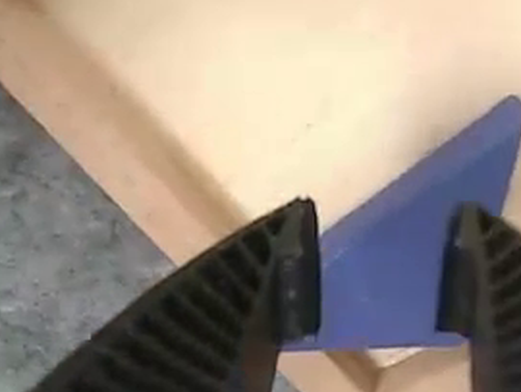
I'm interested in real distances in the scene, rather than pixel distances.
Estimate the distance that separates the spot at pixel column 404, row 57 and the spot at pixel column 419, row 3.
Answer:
1.0 centimetres.
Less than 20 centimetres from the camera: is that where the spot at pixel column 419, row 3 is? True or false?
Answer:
True.
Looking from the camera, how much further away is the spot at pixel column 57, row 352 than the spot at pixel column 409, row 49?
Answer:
4.1 centimetres.
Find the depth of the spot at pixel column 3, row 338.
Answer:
18.4 centimetres.
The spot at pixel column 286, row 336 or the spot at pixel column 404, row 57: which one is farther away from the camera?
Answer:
The spot at pixel column 404, row 57.
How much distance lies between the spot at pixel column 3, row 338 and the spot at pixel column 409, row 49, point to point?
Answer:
9.9 centimetres.
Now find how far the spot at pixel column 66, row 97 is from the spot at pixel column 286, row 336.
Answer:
5.9 centimetres.
